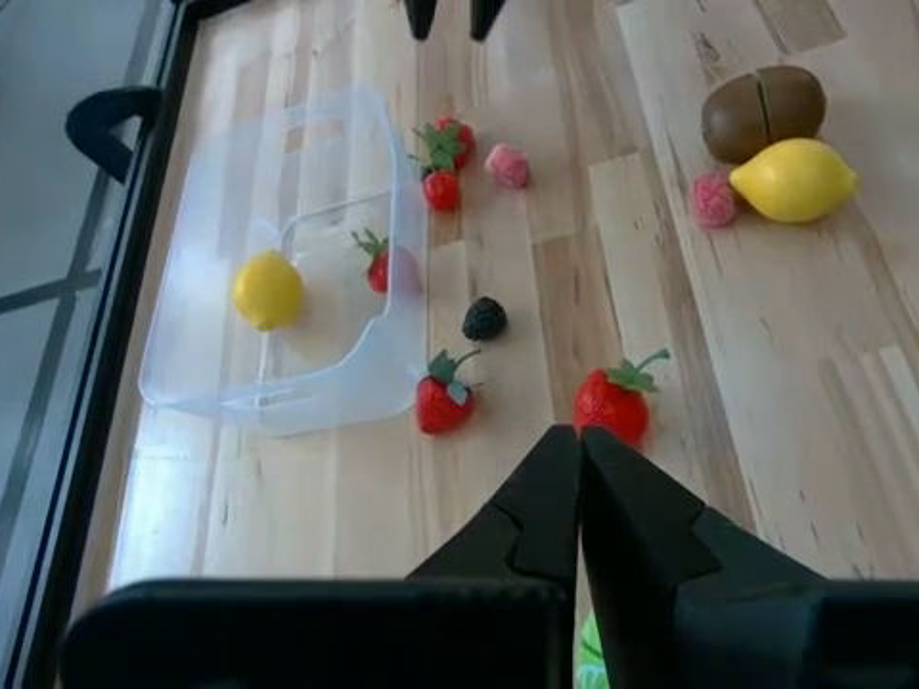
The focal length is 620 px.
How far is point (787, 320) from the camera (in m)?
0.313
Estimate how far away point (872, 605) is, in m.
0.035
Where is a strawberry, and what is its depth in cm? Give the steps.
Location: (443, 395)
Opposite edges: (443, 430), (448, 356)
Size in the image = √((448 − 443)² + (430 − 356)²) = 74 px
True size ≈ 4.2 cm
Depth = focal length × true size ÷ size in the image = 620 × 4.2 ÷ 74 = 35.2 cm
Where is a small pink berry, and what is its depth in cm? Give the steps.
Location: (711, 188)
Opposite edges: (714, 173), (714, 226)
Size in the image = 226 − 173 = 53 px
True size ≈ 3.0 cm
Depth = focal length × true size ÷ size in the image = 620 × 3.0 ÷ 53 = 35.1 cm
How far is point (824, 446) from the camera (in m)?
0.283
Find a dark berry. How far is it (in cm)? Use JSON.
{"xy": [485, 322], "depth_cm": 35.0}
